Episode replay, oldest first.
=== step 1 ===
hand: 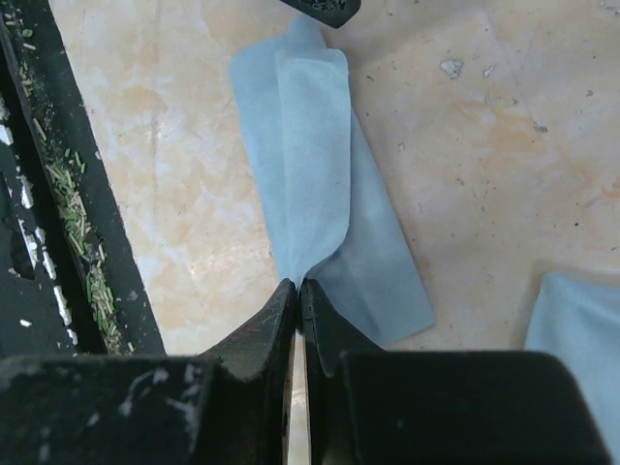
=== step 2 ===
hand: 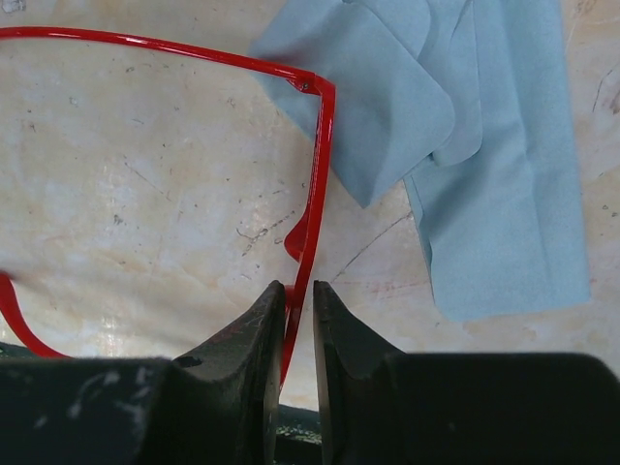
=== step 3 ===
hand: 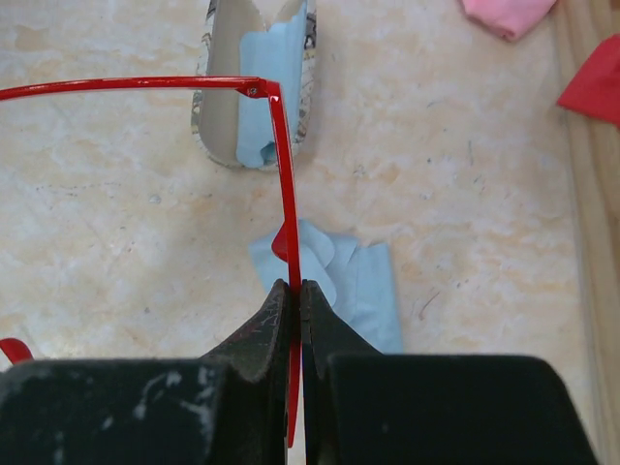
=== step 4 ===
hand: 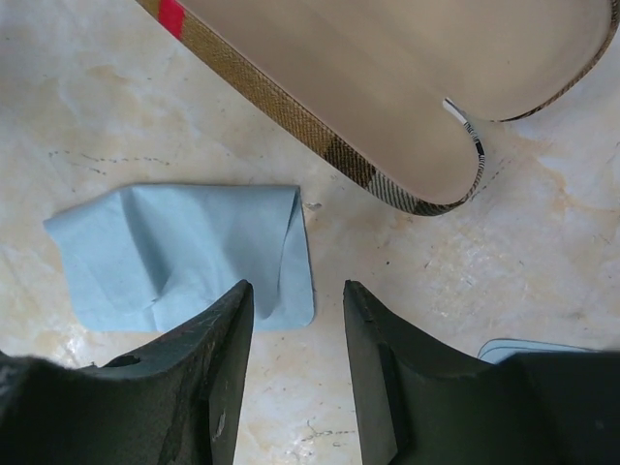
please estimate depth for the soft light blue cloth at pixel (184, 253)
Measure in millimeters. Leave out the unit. 190
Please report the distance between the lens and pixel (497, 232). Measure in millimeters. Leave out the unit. 159
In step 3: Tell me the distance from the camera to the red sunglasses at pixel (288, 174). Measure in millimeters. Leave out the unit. 116
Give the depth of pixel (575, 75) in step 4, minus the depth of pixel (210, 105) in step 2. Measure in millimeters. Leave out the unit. -41
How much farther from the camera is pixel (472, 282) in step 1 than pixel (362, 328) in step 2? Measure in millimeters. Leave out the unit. 62
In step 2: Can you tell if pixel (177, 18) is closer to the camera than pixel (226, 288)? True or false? true
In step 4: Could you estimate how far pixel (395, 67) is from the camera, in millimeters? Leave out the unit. 154
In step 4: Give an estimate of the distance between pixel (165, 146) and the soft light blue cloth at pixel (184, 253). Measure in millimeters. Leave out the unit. 53
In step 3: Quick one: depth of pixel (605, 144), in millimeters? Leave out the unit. 290
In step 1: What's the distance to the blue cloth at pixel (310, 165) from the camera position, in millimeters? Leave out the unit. 161
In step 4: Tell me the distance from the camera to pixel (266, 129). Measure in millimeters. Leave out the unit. 170
